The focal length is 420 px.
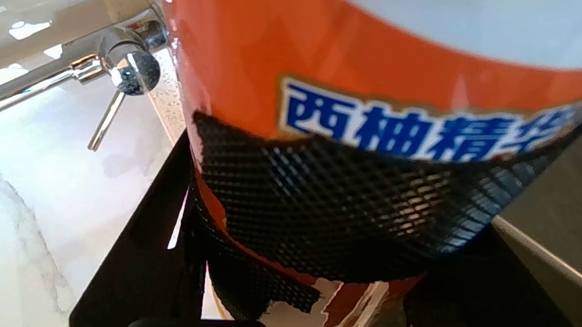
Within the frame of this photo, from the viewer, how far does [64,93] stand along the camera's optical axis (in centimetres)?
47.5

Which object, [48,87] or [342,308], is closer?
[342,308]

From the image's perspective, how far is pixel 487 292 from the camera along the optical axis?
0.081m

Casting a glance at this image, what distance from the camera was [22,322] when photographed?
0.628m

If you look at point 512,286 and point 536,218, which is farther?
point 536,218

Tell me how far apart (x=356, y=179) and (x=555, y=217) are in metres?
0.441

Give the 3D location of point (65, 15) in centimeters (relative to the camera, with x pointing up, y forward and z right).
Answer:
(16.1, 42.5, -24.6)

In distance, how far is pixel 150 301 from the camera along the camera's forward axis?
0.245 ft

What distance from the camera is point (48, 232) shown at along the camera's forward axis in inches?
22.46

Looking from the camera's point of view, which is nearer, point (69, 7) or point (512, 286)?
point (512, 286)

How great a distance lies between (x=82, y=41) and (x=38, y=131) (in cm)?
16.2

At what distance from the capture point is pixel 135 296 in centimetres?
7.5

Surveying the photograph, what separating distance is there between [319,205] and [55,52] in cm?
47.3

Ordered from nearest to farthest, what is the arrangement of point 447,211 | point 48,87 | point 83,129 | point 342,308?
point 447,211, point 342,308, point 48,87, point 83,129

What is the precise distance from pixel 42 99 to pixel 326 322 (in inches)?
19.34

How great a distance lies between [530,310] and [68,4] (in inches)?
19.15

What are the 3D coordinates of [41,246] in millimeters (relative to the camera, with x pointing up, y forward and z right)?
(-120, 575, -361)

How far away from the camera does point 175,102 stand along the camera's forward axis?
1.842 ft

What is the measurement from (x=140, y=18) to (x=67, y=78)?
95 mm

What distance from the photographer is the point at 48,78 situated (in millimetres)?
385

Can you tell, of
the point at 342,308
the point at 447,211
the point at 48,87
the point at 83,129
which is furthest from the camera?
the point at 83,129

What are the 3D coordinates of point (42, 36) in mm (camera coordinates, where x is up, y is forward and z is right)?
(138, 422, -270)

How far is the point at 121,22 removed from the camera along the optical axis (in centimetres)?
40.5
